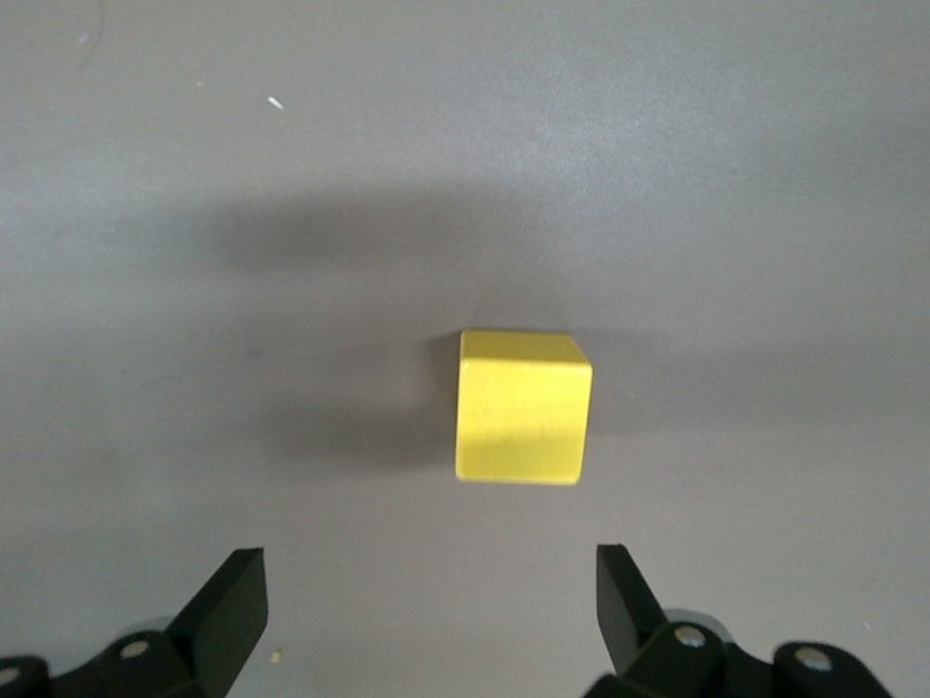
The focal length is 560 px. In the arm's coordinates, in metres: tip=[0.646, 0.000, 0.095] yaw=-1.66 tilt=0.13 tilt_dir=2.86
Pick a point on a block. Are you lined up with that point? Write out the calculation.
Block: pixel (523, 404)
Where the gripper would land: (448, 425)
Offset right in the image ≈ 0.031 m
Offset up in the image ≈ 0.026 m
Image right, in the arm's axes = (cos(yaw), sin(yaw)) = (cos(-1.66), sin(-1.66)) = (-0.089, -0.996)
Image up, in the arm's axes = (-sin(yaw), cos(yaw)) = (0.996, -0.089)
Move = offset right · image right + offset up · image up = 0.031 · (-0.089, -0.996) + 0.026 · (0.996, -0.089) = (0.023, -0.033) m
New position = tip + move = (0.646, 0.000) + (0.023, -0.033) = (0.669, -0.033) m
Distance to move = √(0.023² + (-0.033)²) = 0.040 m
Lined up (within 0.02 m)? 0.040 ≥ 0.02, so no
